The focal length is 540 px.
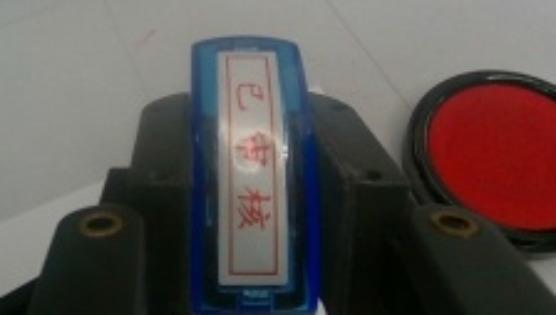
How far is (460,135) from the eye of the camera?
204mm

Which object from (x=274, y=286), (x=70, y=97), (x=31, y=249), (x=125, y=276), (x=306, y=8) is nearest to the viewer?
(x=125, y=276)

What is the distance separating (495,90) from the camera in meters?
0.213

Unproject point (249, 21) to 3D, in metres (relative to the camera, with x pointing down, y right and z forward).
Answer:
(-0.062, -0.013, 0.241)

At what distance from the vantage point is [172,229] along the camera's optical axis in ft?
0.232

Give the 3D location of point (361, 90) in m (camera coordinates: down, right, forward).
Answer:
(-0.028, 0.033, 0.226)

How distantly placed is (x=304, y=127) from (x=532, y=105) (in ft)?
0.505

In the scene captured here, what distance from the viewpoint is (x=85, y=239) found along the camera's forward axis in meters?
0.062

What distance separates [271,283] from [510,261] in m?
0.030

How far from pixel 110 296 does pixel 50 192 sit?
0.543 ft

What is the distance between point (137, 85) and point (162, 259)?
0.542ft

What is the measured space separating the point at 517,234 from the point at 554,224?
13mm

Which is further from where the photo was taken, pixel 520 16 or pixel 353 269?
pixel 520 16

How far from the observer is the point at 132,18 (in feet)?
0.788

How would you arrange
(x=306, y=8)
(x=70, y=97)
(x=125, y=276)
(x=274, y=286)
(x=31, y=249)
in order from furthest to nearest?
(x=306, y=8) → (x=70, y=97) → (x=31, y=249) → (x=274, y=286) → (x=125, y=276)

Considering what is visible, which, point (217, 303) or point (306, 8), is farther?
point (306, 8)

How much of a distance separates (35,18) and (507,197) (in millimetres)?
211

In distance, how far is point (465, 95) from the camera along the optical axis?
211 millimetres

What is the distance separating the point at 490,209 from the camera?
0.191 meters

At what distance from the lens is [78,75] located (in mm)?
226

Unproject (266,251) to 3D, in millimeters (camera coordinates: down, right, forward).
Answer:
(13, -2, 77)

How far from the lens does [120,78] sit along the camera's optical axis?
22.6 centimetres

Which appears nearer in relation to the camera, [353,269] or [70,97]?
[353,269]
